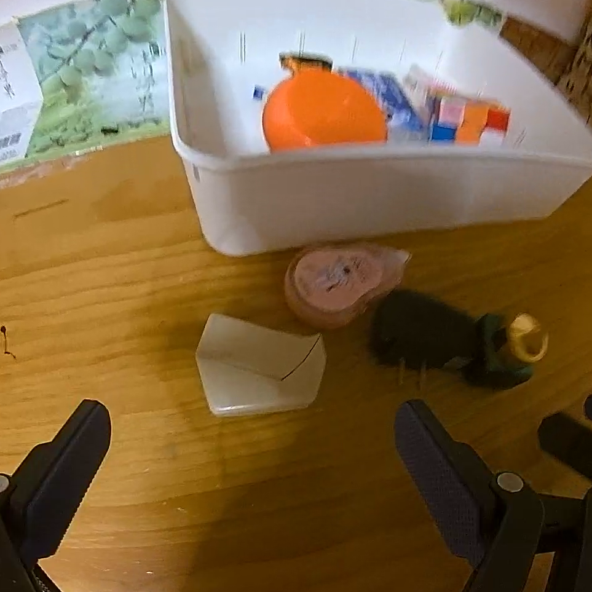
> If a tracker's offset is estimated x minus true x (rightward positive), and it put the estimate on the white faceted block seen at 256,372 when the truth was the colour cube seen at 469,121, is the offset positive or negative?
negative
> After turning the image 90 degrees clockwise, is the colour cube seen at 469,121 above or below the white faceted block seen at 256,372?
below
